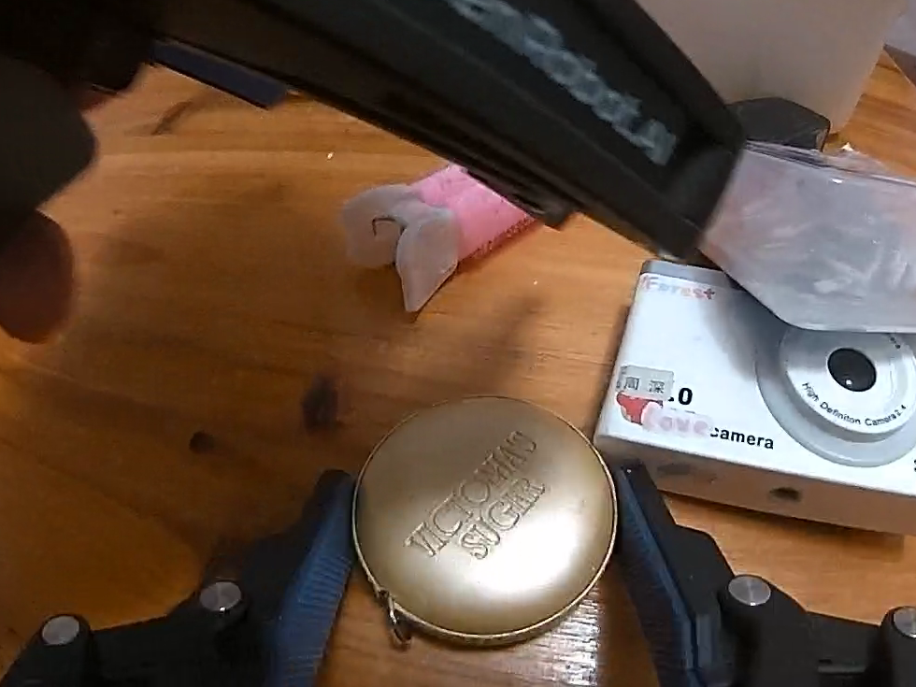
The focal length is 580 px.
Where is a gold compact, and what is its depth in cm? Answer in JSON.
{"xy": [485, 509], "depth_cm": 10.6}
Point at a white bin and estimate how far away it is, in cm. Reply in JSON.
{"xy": [776, 3], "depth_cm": 17.1}
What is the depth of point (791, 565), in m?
0.110
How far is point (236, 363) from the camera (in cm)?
14.7
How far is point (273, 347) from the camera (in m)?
0.151
